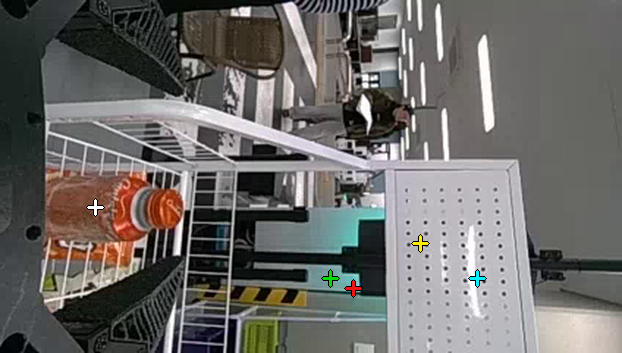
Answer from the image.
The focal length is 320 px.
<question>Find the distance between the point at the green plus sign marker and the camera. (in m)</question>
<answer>Estimated at 2.048 m.</answer>
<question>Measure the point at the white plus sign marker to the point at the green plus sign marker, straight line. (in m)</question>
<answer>I'd say 1.902 m.</answer>
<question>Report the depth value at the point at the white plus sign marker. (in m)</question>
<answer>I'd estimate 0.284 m.</answer>
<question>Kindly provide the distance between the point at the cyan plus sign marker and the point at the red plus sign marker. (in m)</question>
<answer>approx 1.674 m</answer>
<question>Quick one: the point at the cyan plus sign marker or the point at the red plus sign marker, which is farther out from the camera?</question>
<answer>The point at the red plus sign marker is further.</answer>
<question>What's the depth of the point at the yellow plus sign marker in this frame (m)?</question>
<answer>0.456 m.</answer>
